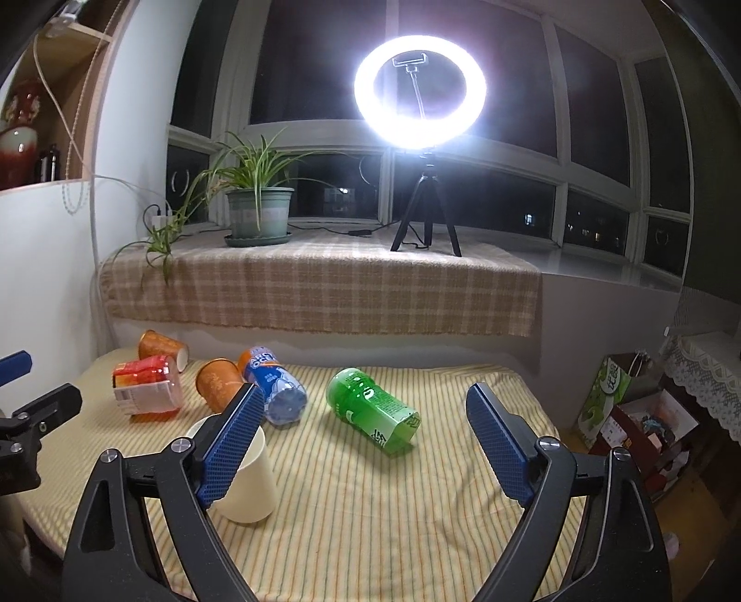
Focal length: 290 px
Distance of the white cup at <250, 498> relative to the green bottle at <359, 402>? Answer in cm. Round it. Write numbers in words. seventeen centimetres
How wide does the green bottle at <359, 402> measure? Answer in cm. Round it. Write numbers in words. six centimetres
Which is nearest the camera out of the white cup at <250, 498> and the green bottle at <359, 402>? the white cup
